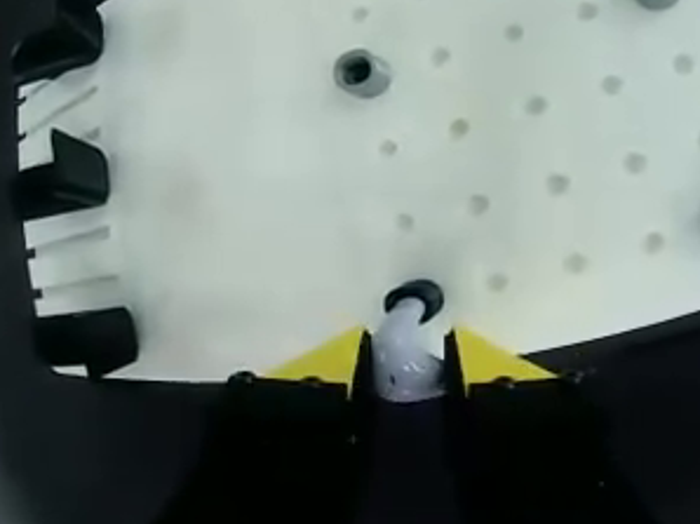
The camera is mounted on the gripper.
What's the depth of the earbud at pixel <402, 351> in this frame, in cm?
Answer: About 9.4 centimeters.
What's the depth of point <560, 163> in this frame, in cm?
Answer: About 11.1 centimeters.
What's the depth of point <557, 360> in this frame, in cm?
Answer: About 12.2 centimeters.
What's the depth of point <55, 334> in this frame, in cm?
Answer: About 17.3 centimeters.
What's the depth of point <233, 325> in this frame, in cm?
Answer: About 15.9 centimeters.
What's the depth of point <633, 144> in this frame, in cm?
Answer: About 10.2 centimeters.
